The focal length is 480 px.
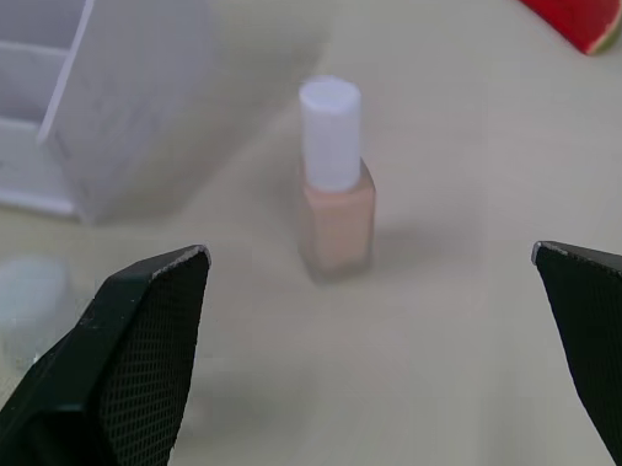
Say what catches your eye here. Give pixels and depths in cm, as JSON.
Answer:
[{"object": "upright tan white-capped bottle", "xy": [336, 191], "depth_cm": 21.2}]

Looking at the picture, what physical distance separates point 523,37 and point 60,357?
43.6 centimetres

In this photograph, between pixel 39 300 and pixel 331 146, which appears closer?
pixel 39 300

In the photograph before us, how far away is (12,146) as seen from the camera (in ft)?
0.85

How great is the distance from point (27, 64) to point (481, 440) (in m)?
0.29

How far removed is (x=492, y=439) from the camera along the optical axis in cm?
17.0

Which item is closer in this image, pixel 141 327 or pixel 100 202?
pixel 141 327

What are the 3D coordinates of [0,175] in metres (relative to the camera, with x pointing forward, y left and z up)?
(0.282, 0.176, 0.033)

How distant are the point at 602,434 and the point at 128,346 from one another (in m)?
0.07

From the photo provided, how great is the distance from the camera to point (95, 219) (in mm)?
291

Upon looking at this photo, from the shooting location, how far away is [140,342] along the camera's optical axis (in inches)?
2.68

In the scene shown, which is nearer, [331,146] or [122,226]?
[331,146]

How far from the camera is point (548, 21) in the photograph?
1.329 ft

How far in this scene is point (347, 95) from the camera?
0.608 ft

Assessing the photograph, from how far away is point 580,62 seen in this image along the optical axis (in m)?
0.37

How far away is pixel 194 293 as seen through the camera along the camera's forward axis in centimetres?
9.4

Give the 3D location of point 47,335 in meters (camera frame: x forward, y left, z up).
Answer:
(0.140, 0.074, -0.028)

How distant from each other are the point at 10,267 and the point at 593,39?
43.0 cm
